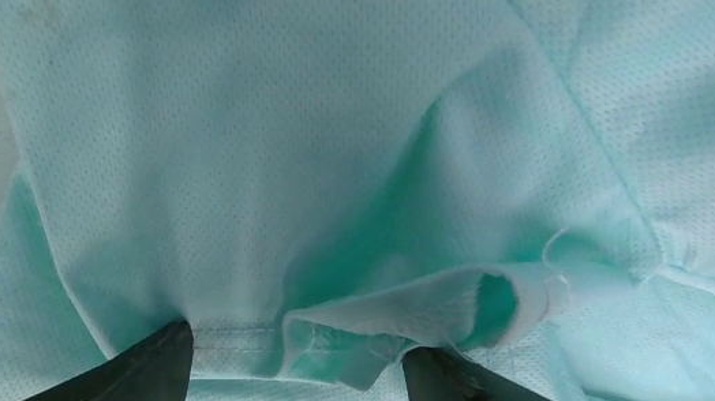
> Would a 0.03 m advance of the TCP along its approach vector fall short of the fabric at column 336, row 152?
Nope
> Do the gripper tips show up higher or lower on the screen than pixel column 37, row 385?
Higher
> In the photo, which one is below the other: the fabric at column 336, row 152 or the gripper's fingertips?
The gripper's fingertips
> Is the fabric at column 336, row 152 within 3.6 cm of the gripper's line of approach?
Nope
